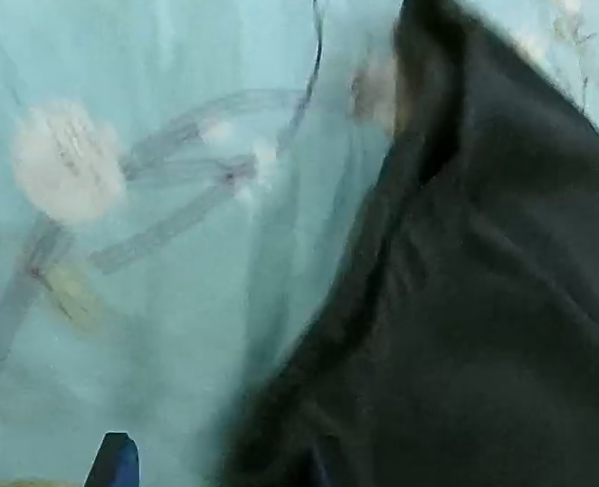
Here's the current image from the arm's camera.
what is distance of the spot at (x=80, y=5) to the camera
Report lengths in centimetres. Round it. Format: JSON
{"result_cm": 15}
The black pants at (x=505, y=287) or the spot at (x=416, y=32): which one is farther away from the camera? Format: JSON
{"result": "spot at (x=416, y=32)"}
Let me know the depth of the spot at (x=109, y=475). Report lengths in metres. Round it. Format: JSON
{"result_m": 0.09}
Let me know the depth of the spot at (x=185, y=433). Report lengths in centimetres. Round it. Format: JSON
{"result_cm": 14}
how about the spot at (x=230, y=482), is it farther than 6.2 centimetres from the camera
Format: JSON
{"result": true}
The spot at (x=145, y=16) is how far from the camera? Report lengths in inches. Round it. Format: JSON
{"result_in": 6}
